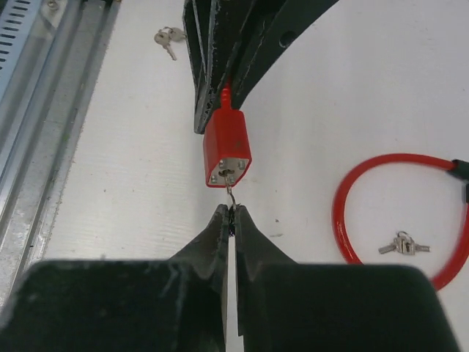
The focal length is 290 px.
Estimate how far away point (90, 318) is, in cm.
3.1
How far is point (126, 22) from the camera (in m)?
0.369
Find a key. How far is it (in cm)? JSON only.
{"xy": [162, 37], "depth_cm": 37.1}
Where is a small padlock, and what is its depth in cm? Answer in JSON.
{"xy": [227, 152], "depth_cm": 13.7}
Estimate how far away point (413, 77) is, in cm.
42.9
